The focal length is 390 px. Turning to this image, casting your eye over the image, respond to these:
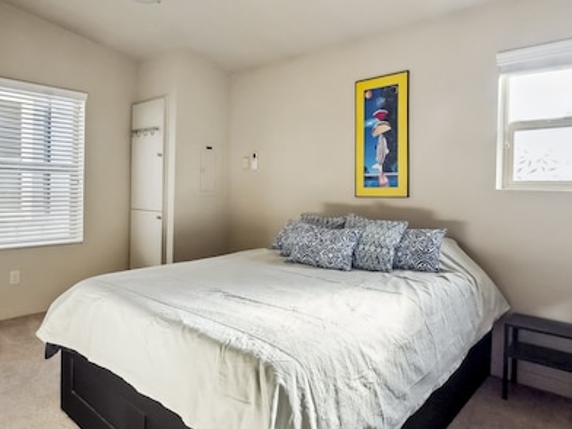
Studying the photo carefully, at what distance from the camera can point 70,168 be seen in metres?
3.74

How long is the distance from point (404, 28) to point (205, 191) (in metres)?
2.39

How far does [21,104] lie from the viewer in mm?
3388

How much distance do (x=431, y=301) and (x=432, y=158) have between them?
50.4 inches

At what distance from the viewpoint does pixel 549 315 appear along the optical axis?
2549 mm

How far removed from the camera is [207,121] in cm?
401

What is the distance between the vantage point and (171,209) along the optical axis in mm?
3770

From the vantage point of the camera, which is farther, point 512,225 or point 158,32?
point 158,32

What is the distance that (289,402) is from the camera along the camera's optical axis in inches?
45.4

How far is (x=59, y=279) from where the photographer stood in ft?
12.4

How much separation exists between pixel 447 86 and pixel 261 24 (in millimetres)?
1566

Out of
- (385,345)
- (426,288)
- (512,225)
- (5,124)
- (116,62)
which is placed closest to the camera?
(385,345)

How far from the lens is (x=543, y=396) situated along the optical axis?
2533mm

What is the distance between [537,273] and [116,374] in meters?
2.49

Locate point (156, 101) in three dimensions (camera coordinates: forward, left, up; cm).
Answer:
(383, 131, 115)

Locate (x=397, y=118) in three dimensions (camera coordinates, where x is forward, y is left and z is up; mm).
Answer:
(3050, -874, 762)

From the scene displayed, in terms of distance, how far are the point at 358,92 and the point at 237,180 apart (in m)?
1.62

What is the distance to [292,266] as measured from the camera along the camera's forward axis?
2717mm

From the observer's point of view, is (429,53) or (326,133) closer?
(429,53)

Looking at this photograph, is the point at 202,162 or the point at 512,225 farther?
the point at 202,162

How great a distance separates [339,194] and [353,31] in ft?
4.49

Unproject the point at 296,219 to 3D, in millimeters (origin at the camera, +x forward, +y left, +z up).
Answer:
(3510, -92, -32)

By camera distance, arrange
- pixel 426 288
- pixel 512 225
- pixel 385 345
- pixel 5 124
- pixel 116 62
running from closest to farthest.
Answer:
pixel 385 345, pixel 426 288, pixel 512 225, pixel 5 124, pixel 116 62
